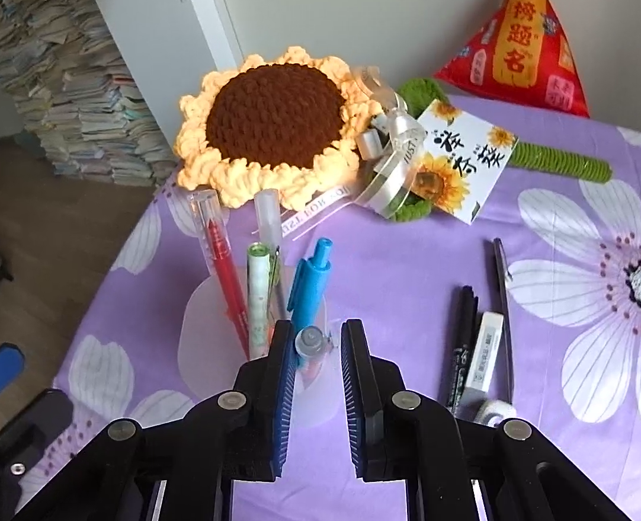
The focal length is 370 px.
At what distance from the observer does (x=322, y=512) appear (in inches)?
7.37

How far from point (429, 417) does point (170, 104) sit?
0.805 m

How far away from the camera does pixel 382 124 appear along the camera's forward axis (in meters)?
0.284

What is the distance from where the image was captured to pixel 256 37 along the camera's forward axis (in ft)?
1.880

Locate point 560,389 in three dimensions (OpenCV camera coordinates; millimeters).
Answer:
(162, 90, 198)

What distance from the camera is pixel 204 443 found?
66mm

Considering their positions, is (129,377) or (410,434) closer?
(410,434)

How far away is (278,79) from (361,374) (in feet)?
0.906

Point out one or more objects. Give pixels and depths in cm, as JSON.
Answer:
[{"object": "purple tablecloth", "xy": [590, 199], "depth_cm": 26.6}, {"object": "pale green pen", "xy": [257, 294], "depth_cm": 15.7}, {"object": "blue pen", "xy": [309, 282], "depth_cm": 14.2}, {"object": "red pen", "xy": [220, 258], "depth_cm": 17.0}]

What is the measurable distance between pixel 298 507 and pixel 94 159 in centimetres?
138.1

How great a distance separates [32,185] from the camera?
1408 mm

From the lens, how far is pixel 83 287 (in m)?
0.998

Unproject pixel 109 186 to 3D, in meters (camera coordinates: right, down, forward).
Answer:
(-0.824, -0.277, 1.237)

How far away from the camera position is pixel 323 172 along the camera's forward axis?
0.967 ft

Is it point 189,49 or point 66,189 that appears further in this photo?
point 66,189

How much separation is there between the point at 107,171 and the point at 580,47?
4.790 feet

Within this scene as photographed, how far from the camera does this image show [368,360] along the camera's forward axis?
9.8cm

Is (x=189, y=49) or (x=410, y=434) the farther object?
(x=189, y=49)
